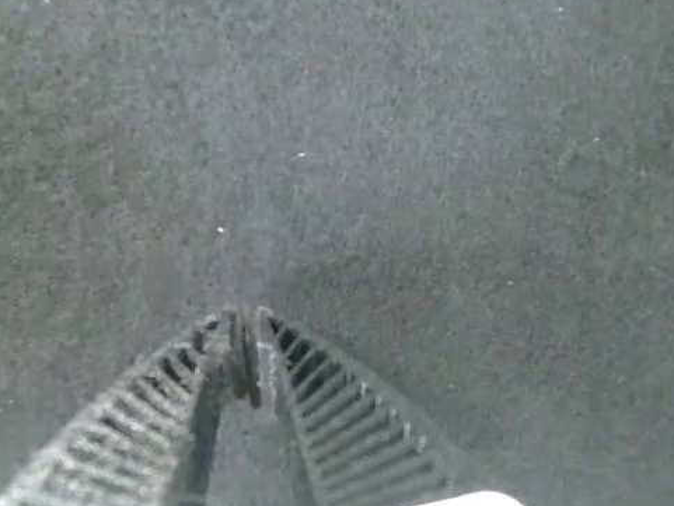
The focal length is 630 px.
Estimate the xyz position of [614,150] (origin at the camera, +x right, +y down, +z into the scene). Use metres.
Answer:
(0.062, -0.023, 0.148)

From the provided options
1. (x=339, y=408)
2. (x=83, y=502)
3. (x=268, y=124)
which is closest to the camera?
(x=83, y=502)

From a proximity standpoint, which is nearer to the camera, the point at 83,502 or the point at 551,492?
the point at 83,502

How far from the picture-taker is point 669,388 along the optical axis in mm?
153

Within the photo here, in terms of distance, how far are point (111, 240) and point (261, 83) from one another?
4.9 centimetres

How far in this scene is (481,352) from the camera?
14.9 centimetres

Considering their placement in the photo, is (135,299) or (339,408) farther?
(135,299)

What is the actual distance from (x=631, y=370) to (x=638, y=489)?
0.028 metres

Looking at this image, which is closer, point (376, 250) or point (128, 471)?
point (128, 471)

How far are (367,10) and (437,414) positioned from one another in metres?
0.093

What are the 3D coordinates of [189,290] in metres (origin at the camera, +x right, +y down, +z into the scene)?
(-0.034, 0.009, 0.144)

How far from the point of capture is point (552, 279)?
0.490 feet

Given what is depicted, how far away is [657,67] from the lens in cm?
14.7

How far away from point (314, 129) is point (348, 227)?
24 millimetres

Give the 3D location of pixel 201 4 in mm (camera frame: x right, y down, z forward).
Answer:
(-30, -56, 140)

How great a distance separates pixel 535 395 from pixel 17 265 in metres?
0.123

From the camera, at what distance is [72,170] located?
141 mm

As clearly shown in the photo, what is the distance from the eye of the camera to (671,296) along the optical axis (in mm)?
151

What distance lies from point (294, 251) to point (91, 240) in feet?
0.153

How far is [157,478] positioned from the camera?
8.8cm

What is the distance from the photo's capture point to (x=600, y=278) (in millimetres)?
150

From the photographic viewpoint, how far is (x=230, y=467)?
143 mm

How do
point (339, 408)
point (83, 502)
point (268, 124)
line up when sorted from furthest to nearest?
point (268, 124) > point (339, 408) > point (83, 502)
